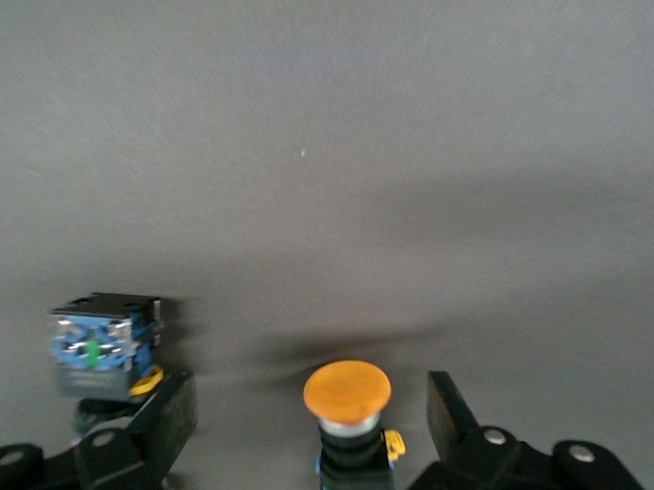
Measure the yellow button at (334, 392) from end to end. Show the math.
True size ≈ 3.9 cm
Edges: (304, 392), (390, 392)
Apparent size = 390 - 304 = 86 px
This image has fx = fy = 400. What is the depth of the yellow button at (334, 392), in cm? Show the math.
Depth = focal length * true size / apparent size = 400 * 3.9 / 86 = 18.1 cm
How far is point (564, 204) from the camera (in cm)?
17.7
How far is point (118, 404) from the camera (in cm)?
17.6
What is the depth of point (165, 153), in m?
0.176
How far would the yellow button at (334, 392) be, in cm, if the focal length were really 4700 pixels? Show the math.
Depth = focal length * true size / apparent size = 4700 * 3.9 / 86 = 213.1 cm
